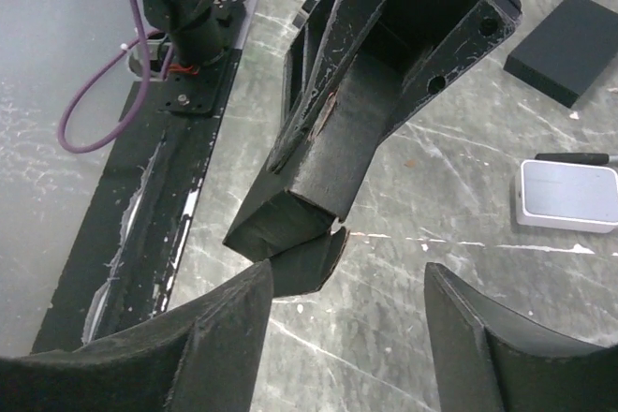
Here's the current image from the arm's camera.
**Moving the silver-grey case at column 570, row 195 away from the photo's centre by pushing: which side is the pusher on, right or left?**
Left

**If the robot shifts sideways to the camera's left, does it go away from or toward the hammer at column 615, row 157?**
Away from

